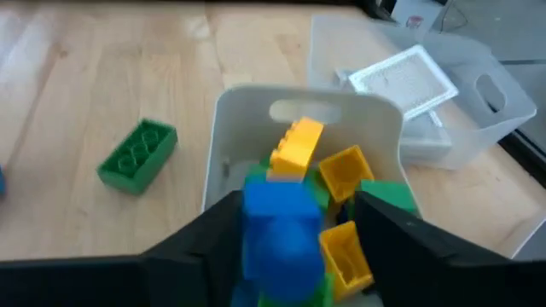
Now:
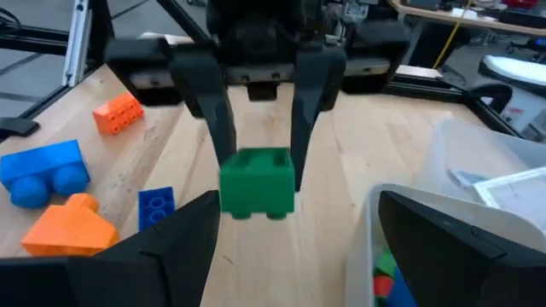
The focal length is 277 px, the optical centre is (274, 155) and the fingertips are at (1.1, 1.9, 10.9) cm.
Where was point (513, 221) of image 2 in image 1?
[374, 102]
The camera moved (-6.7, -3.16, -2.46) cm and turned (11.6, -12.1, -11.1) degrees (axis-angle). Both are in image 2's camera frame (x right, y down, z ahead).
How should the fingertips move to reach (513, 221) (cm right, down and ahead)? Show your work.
Match in image 1: (374, 102)
Lens distortion: small
Corrected for the turn = (374, 102) rotated by (-11.6, 12.1, 11.1) degrees = (449, 184)
Parallax in x = 449 - 513 = -64 px
Pixels from centre = 449 - 274 = 175 px
Depth = (focal length × move right - pixels from centre × move ahead) / parallax = (277 × (-6.7) - 175 × (-2.46)) / (-64) = (-1855.9 - (-430.5)) / (-64) = -1425.4 / (-64) = 22.3 cm
Right of the camera ≈ 19.4 cm
Down from the camera ≈ 5.4 cm
From the fingertips = (right, down, depth) - fingertips = (19.4, 5.4, 22.3) - (1.1, 1.9, 10.9) = (18.3, 3.5, 11.4) cm
Between the fingers? no
